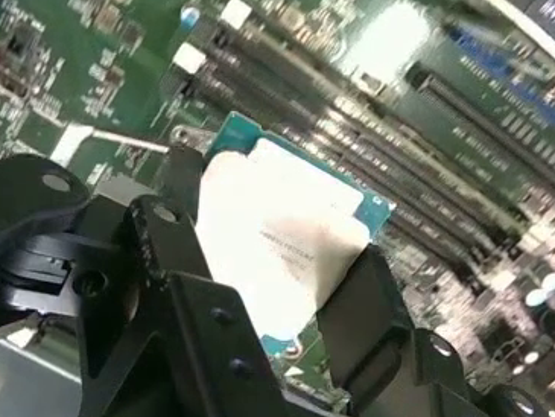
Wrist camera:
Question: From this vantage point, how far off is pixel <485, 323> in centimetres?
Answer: Approximately 27.7 centimetres.

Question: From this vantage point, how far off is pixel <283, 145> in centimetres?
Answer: Approximately 13.7 centimetres.

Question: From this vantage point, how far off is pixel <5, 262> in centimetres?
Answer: Approximately 9.7 centimetres.

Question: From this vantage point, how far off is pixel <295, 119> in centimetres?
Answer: Approximately 23.0 centimetres.

